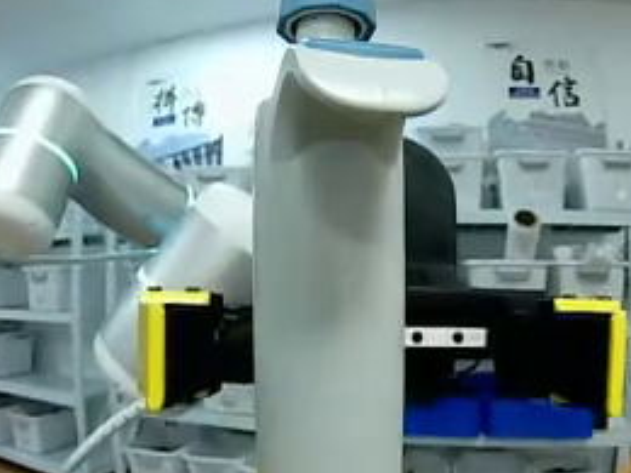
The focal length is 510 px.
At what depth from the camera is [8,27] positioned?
2567 millimetres

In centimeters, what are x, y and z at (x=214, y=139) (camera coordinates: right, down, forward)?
(-55.9, -55.0, 279.9)

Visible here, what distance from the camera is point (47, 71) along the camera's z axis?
3.239m

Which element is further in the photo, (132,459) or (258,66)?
(258,66)

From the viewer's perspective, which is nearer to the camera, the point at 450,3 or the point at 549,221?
the point at 549,221

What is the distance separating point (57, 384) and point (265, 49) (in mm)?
2239

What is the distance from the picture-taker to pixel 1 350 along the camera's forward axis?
2630mm

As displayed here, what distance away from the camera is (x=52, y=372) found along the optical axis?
115.20 inches

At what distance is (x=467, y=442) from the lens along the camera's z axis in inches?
67.25

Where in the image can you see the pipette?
(333, 396)

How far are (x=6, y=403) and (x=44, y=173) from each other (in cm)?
298.3

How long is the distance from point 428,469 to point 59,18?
3129 millimetres

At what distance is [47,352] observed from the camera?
297.1 centimetres

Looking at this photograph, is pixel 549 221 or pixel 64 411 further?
pixel 64 411

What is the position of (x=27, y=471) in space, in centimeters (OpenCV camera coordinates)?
(-173.4, 133.0, 245.7)

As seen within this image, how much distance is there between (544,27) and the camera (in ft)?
7.655

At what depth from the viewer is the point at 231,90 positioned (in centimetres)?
280.9

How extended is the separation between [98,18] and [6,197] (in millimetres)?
2754
